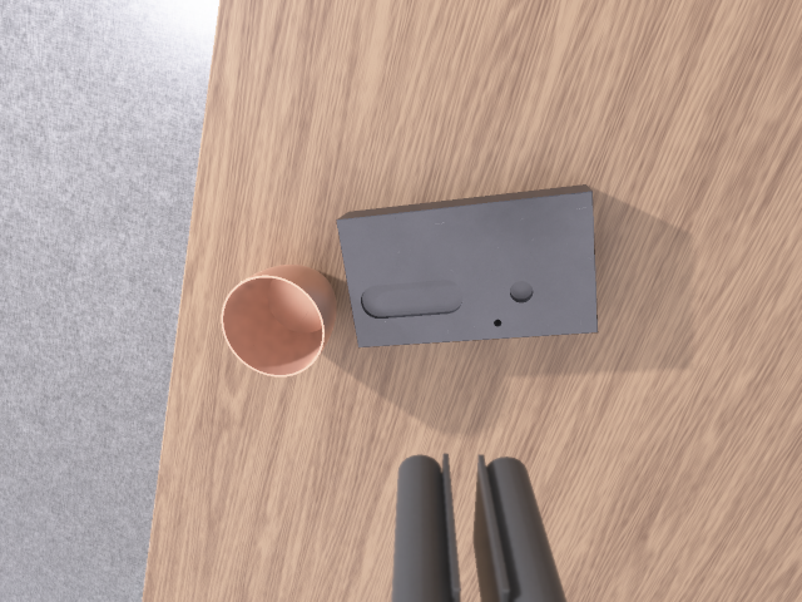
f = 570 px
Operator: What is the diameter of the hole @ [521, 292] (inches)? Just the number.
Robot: 0.5
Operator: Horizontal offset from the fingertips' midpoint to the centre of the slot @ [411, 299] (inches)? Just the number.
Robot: 2.3
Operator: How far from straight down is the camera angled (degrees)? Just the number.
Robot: 21
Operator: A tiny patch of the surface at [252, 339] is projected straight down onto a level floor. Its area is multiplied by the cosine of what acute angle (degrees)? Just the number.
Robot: 84
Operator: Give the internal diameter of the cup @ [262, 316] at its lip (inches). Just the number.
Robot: 2.4
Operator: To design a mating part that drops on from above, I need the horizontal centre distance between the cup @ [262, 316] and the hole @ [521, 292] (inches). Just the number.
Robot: 5.7
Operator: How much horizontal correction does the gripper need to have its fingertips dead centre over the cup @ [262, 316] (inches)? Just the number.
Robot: 5.3
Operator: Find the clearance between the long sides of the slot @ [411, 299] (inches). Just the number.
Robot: 0.8
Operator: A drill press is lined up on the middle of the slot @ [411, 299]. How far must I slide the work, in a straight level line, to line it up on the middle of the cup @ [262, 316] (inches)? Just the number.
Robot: 3.1
